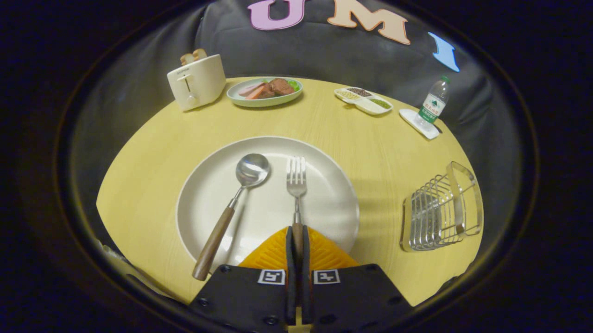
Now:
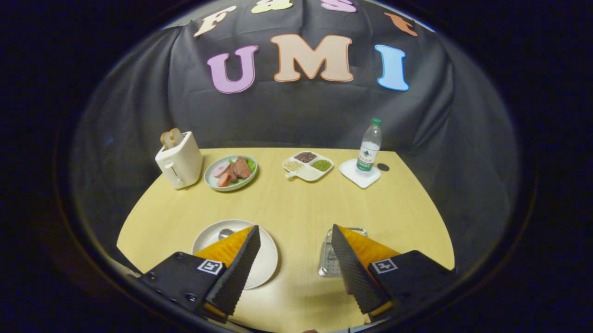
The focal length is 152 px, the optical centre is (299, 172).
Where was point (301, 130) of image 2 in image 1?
[351, 71]
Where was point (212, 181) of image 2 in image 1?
[238, 97]
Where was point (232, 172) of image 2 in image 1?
[269, 88]
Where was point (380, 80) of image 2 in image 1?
[435, 55]
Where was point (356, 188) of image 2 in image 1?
[421, 137]
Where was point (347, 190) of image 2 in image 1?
[412, 135]
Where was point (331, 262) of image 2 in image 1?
[426, 218]
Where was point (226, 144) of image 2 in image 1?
[256, 78]
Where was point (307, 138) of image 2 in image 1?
[355, 82]
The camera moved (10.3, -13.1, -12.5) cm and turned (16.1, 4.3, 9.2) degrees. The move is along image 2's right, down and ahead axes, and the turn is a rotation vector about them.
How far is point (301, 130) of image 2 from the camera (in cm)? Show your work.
In image 1: (351, 71)
Lens distortion: too large to triangulate
Depth ≈ 75.5 cm
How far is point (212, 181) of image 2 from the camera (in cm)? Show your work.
In image 1: (238, 97)
Lens distortion: too large to triangulate
Depth ≈ 50.7 cm
